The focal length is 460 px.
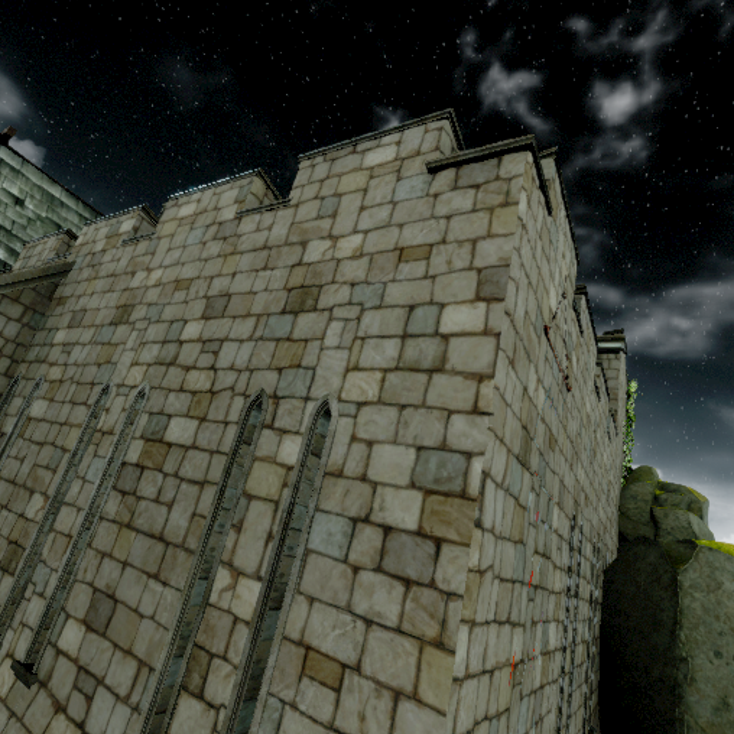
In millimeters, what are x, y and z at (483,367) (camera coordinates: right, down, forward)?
(991, 2, 4067)

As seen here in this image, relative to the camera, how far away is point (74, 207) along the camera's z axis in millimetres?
15756

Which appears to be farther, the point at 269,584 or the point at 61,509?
the point at 61,509

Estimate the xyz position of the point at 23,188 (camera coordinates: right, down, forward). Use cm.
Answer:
(-1106, -576, 1399)

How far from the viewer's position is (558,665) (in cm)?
667

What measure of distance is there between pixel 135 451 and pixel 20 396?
409 cm

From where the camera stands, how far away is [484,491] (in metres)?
3.73

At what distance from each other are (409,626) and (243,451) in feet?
8.28

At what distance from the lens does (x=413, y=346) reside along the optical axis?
14.8 ft

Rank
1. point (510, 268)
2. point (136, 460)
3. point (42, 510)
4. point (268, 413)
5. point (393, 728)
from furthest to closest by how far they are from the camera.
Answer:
point (42, 510) → point (136, 460) → point (268, 413) → point (510, 268) → point (393, 728)

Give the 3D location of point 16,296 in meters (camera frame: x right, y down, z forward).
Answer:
(-7.01, -1.41, 8.72)

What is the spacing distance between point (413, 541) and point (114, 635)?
3523 millimetres

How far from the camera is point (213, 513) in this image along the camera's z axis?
4.80 metres

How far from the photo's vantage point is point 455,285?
4.56m

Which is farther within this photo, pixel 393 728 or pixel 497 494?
pixel 497 494

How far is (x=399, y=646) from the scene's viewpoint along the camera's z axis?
137 inches

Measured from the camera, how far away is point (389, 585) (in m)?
3.69

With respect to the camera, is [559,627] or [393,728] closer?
[393,728]

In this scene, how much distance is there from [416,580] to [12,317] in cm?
937

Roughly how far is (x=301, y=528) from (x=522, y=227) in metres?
3.64

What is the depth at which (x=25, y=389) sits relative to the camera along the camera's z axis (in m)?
8.16

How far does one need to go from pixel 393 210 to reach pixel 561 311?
9.16ft

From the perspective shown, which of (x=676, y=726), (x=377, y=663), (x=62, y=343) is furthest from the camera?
(x=676, y=726)
